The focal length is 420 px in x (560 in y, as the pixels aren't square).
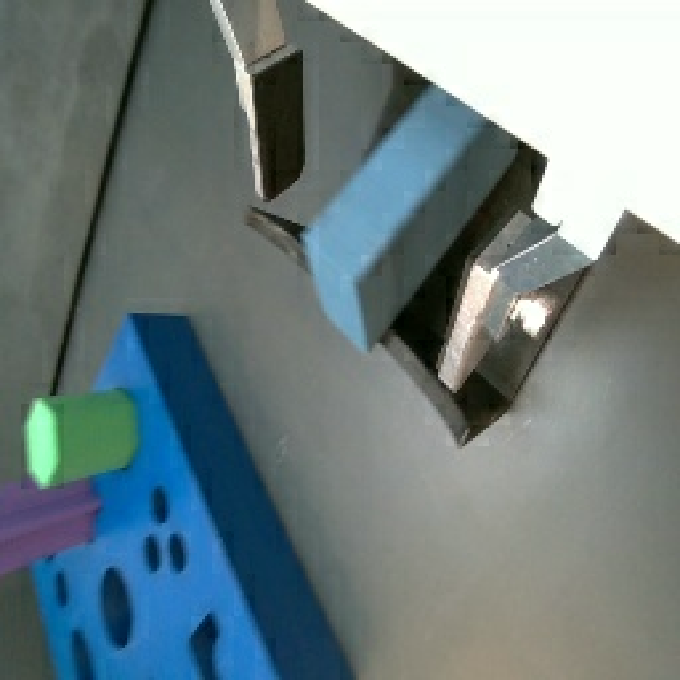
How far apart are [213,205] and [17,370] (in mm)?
284

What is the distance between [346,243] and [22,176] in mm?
379

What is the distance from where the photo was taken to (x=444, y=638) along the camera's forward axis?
215 millimetres

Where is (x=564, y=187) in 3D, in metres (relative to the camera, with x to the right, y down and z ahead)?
(0.049, -0.024, 0.086)

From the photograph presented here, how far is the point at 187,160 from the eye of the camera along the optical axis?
1.080ft

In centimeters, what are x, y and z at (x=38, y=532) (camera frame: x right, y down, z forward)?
(-20.2, 9.8, 28.4)

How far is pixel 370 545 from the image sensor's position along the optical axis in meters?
0.240

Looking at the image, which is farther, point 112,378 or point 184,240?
point 184,240

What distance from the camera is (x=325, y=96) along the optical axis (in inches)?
10.11

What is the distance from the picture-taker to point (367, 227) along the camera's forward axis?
0.140 m

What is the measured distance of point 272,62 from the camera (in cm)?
12.7

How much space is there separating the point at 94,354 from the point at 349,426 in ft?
0.959

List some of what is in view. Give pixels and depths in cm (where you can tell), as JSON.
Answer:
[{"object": "green peg", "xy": [81, 434], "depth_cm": 25.2}, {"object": "dark fixture", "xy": [447, 391]}]

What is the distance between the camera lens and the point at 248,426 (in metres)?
0.292

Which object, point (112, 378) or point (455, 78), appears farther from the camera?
point (112, 378)

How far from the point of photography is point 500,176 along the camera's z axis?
0.183 m

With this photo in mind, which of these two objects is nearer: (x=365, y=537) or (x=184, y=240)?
(x=365, y=537)

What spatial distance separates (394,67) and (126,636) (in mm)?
344
